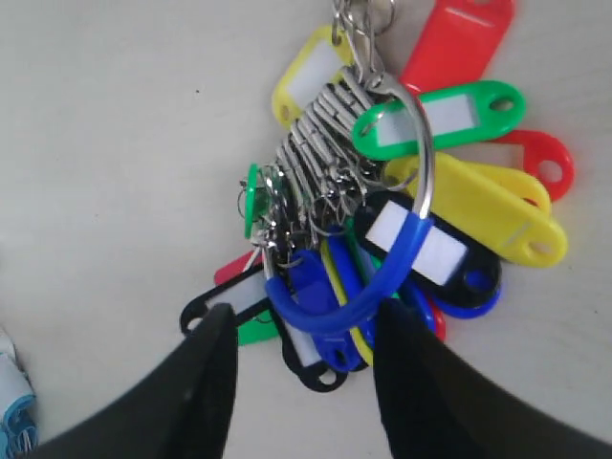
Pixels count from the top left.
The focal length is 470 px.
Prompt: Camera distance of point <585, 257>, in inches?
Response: Roughly 4.9 inches from the viewpoint.

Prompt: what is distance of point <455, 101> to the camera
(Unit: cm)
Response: The depth is 13.5 centimeters.

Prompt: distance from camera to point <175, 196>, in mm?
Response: Its depth is about 273 millimeters.

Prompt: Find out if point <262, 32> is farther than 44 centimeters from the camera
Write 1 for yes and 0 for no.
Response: 0

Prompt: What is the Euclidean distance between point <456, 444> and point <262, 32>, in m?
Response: Close to 0.188 meters.

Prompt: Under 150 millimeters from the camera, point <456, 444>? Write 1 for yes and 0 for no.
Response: 1

